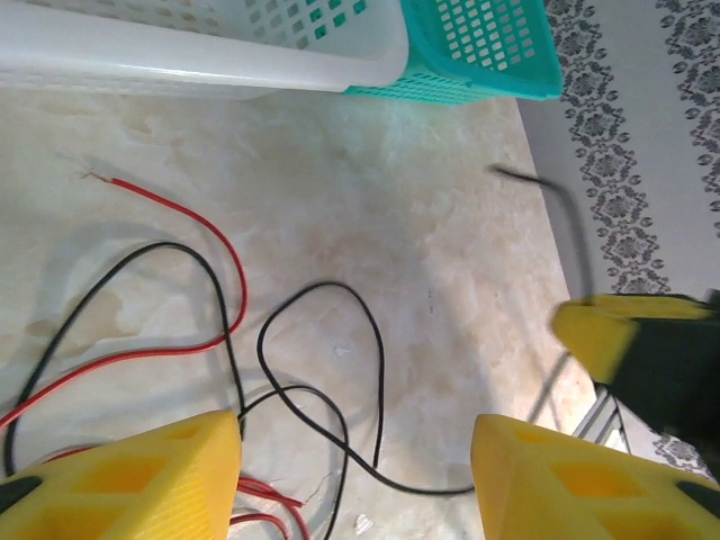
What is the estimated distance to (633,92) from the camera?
58.2 centimetres

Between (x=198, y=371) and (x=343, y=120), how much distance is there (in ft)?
0.739

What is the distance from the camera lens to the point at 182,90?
0.244 meters

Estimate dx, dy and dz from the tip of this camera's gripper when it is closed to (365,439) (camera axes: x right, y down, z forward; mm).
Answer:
(8, 82, 216)

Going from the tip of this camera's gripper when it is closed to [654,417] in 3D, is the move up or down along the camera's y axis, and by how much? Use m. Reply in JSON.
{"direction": "down", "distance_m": 0.031}

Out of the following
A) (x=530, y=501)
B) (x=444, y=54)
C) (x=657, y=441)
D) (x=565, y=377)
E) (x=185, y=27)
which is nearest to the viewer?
(x=530, y=501)

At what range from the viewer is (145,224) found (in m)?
0.232

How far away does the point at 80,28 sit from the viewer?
4.89 inches

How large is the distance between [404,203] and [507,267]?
183 millimetres

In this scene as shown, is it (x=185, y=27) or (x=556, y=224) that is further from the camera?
(x=556, y=224)

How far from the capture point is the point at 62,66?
0.125 metres

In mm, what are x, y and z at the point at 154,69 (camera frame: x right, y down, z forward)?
(-64, -66, 141)

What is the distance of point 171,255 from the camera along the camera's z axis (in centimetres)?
23.9

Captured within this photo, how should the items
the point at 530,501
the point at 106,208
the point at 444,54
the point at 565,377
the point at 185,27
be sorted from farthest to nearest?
the point at 565,377 > the point at 444,54 > the point at 185,27 > the point at 106,208 > the point at 530,501

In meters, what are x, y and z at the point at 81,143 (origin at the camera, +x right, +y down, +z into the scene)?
(-0.134, -0.065, 0.217)

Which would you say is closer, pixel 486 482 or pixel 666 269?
pixel 486 482

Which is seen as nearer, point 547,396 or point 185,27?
point 185,27

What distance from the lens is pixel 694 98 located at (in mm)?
541

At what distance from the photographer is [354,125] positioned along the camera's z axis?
0.364m

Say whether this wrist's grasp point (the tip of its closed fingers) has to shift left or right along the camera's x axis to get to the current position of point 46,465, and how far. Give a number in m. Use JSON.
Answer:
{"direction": "left", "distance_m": 0.048}

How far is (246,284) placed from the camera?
26.8 centimetres

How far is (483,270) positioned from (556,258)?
0.208 metres

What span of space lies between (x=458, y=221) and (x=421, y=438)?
21.5 cm

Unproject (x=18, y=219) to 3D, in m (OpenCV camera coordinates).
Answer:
(-0.148, -0.024, 0.194)

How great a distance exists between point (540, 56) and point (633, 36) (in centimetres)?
25.1

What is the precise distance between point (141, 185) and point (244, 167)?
0.068 meters

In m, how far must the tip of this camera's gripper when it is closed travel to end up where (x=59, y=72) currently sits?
0.131
